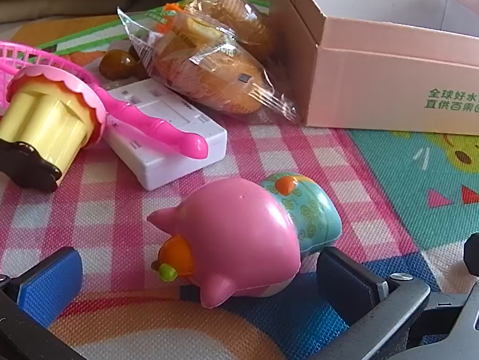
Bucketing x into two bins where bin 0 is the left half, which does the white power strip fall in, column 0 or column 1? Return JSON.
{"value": "column 0"}
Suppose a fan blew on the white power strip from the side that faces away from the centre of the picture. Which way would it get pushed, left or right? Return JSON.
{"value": "right"}
